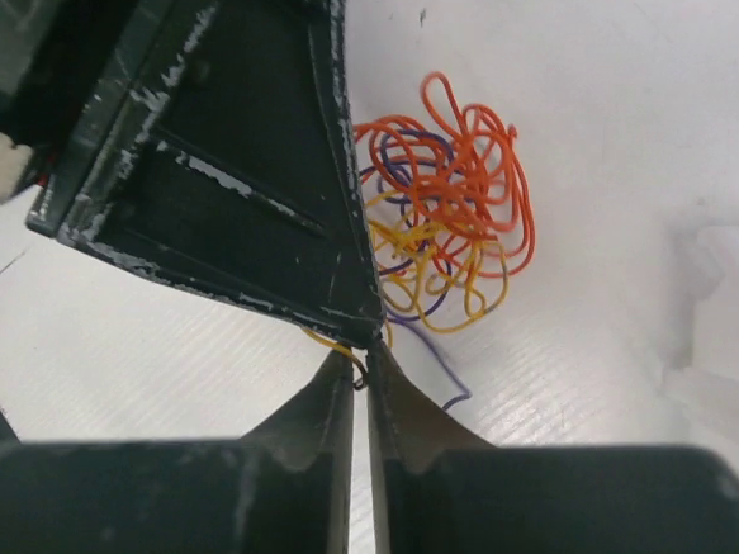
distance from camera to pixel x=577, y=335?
0.198 metres
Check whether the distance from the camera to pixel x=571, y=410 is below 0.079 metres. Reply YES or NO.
NO
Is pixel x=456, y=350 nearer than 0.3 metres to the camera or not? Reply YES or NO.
YES
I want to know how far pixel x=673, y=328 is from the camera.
0.193 metres
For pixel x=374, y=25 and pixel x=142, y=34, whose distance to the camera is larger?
Pixel x=374, y=25
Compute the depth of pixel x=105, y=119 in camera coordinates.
0.079 metres
